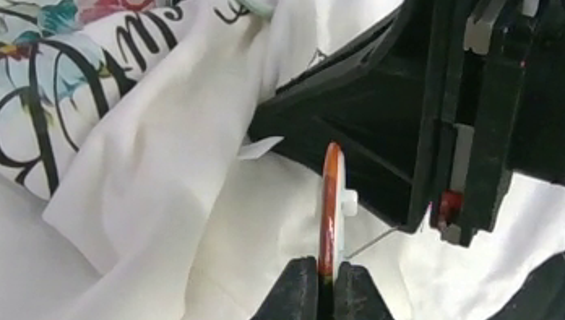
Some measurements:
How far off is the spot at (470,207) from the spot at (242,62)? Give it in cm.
10 cm
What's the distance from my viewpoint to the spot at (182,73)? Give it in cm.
25 cm
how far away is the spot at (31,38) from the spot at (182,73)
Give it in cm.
5 cm
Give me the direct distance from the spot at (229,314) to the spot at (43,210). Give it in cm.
8 cm
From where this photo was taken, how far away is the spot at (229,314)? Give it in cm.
28 cm
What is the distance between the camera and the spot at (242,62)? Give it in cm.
27 cm
